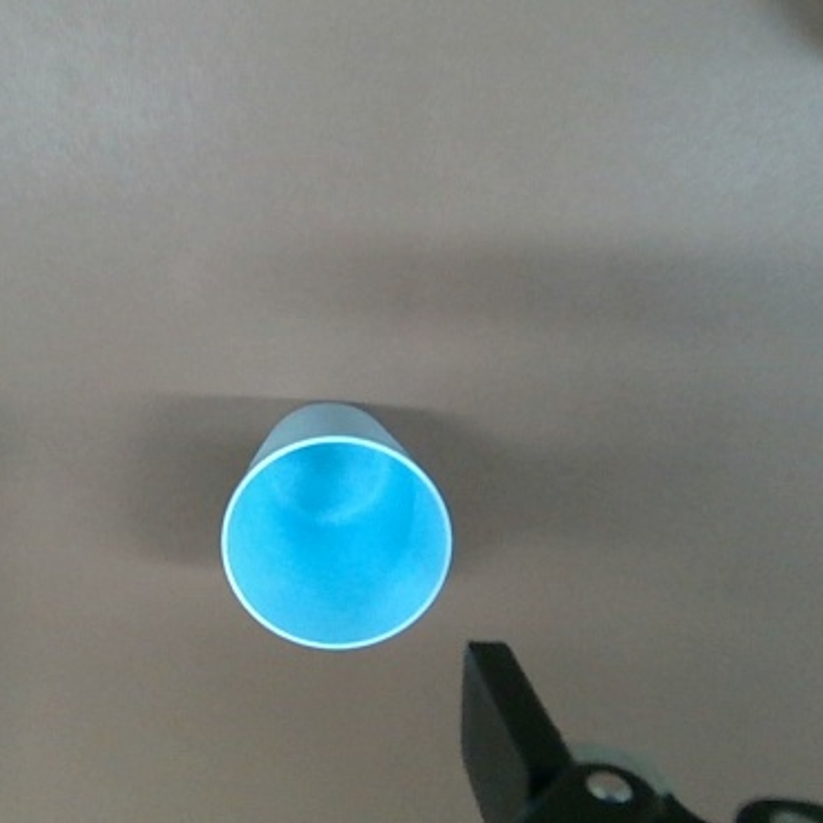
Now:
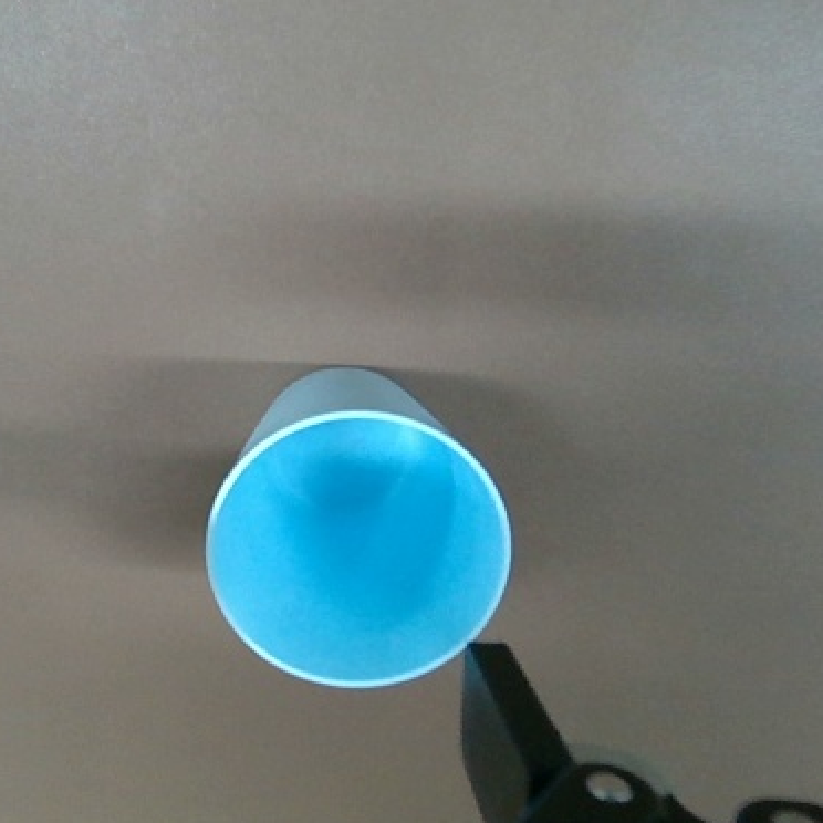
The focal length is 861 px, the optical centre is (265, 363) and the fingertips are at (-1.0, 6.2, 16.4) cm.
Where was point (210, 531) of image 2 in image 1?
[224, 531]
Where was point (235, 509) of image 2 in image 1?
[243, 515]
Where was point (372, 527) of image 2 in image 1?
[351, 531]
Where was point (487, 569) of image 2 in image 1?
[435, 563]
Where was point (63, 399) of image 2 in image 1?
[102, 426]
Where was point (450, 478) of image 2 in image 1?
[411, 493]
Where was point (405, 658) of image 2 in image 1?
[375, 626]
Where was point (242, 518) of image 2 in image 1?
[249, 522]
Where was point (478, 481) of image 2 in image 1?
[431, 496]
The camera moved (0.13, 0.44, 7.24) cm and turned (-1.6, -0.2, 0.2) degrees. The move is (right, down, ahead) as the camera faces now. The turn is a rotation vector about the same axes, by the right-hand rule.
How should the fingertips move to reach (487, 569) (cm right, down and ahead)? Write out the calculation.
In image 1: (435, 563)
Lens distortion: small
Corrected for the turn = (435, 563) rotated by (1.6, 0.2, -0.2) degrees = (438, 537)
Shift in x = 438 - 487 = -49 px
Pixels from centre = 438 - 265 = 173 px
Depth = (focal length * move right - pixels from centre * move ahead) / shift = (861 * 0.13 - 173 * 7.24) / (-49) = (111.93 - 1252.52) / (-49) = -1140.59 / (-49) = 23.3 cm
Right of the camera = (x - centre x) * depth / focal length = (487 - 265) * 23.3 / 861 = 6.0 cm
Down from the camera = (y - centre y) * depth / focal length = (569 - 363) * 23.3 / 861 = 5.6 cm
Offset = (right, down, depth) - fingertips = (6.0, 5.6, 23.3) - (-1.0, 6.2, 16.4) = (7.0, -0.6, 6.9) cm
Between the fingers? no
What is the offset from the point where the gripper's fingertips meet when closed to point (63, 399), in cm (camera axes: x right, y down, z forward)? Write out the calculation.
In image 1: (102, 426)
Lens distortion: small
Corrected for the turn = (102, 426) rotated by (1.6, 0.2, -0.2) degrees = (106, 402)
Shift in x = 106 - 63 = 43 px
Pixels from centre = 106 - 265 = -159 px
Depth = (focal length * move right - pixels from centre * move ahead) / shift = (861 * 0.13 - (-159) * 7.24) / 43 = (111.93 - (-1151.16)) / 43 = 1263.09 / 43 = 29.4 cm
Right of the camera = (x - centre x) * depth / focal length = (63 - 265) * 29.4 / 861 = -6.9 cm
Down from the camera = (y - centre y) * depth / focal length = (399 - 363) * 29.4 / 861 = 1.2 cm
Offset = (right, down, depth) - fingertips = (-6.9, 1.2, 29.4) - (-1.0, 6.2, 16.4) = (-5.9, -5.0, 13.0) cm
Between the fingers? no
